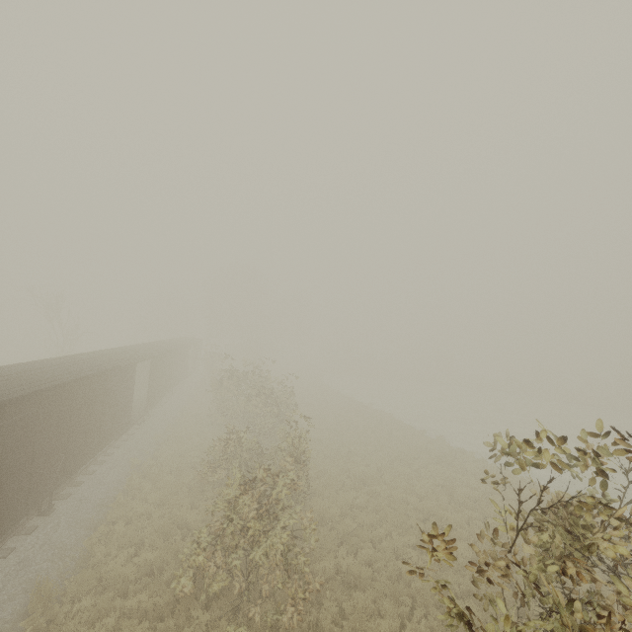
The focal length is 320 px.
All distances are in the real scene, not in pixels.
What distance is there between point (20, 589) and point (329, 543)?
28.6 feet

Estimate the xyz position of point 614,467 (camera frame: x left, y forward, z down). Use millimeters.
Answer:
(-22185, 23469, 11258)

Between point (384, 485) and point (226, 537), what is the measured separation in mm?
10090

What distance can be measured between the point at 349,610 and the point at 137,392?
22132 mm

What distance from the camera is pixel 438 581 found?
361cm

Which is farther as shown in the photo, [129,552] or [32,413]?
[129,552]

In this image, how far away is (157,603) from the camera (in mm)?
8133

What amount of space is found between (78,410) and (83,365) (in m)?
2.23

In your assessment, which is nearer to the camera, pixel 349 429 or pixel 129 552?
pixel 129 552

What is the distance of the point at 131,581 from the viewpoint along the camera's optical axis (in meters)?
9.15

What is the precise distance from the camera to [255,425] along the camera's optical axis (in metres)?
19.9

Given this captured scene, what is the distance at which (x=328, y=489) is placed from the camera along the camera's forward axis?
14.7m

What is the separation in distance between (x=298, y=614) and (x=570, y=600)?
7.90 metres

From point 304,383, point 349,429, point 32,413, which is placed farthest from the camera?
point 304,383

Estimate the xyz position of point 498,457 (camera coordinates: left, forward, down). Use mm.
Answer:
(-2168, 3760, 1686)

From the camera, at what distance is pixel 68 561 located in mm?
9406

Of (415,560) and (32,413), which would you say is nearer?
(32,413)

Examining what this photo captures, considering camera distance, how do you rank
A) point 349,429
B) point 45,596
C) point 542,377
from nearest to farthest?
1. point 45,596
2. point 349,429
3. point 542,377

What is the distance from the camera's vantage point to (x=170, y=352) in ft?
83.3
